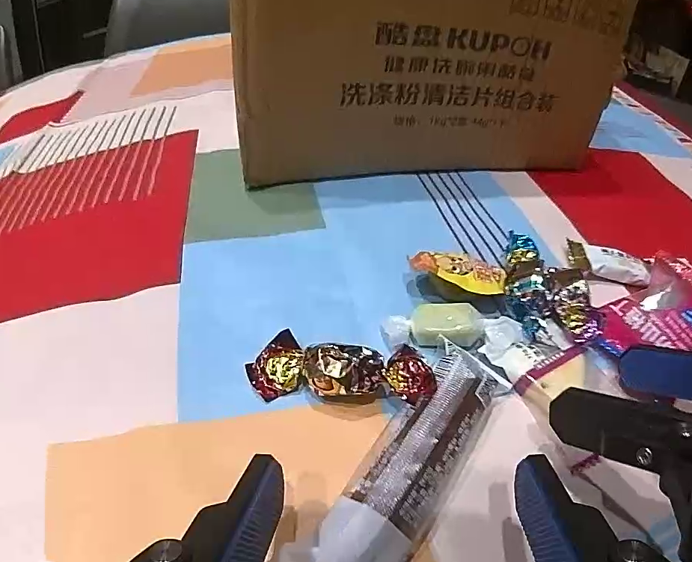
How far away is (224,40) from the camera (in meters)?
0.550

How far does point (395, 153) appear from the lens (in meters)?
0.260

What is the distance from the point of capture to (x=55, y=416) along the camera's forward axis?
0.481 ft

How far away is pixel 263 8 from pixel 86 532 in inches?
8.60

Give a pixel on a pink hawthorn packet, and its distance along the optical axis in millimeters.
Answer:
(666, 323), 162 millimeters

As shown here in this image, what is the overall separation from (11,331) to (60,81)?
0.486m

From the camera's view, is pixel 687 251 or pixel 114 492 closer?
pixel 114 492

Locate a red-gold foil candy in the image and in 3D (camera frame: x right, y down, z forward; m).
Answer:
[340,369], at (-0.002, 0.029, 0.149)

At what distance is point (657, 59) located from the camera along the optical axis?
200.6 centimetres

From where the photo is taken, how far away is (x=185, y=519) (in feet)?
0.402

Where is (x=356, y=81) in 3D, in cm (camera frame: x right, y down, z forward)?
(0.3, -10.3, 22.2)

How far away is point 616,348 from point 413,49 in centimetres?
17.3

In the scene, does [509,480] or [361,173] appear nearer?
[509,480]

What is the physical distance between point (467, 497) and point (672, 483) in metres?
0.067

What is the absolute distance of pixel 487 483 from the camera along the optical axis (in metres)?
0.133

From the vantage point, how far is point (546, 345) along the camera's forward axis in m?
0.165

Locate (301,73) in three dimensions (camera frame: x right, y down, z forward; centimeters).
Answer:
(-2.4, -10.3, 21.2)

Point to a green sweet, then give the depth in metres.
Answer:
(446, 321), 0.171 metres

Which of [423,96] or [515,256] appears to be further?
[423,96]

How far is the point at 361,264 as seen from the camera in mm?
210

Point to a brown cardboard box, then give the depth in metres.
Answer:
[426,53], 0.217 metres
